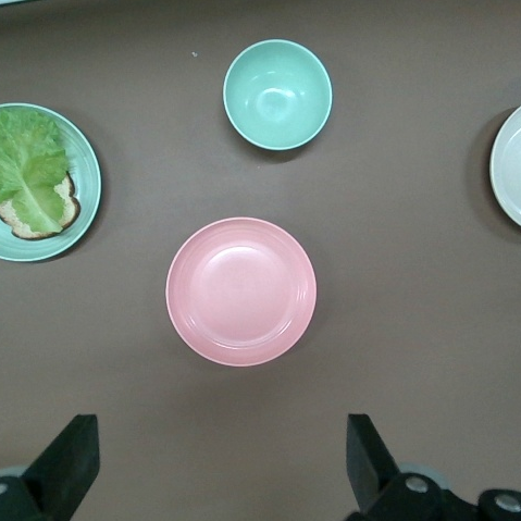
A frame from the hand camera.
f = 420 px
How far into the scene is the pink plate at (x=240, y=295), counting from the camera? Give it in cm.
=> 57.2
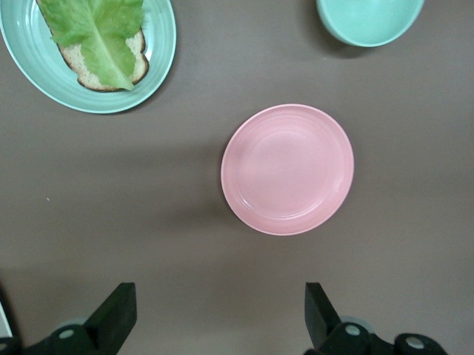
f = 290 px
How far into the scene is the pink plate at (x=286, y=173), counting from the camera? Give it in cm.
=> 43.7
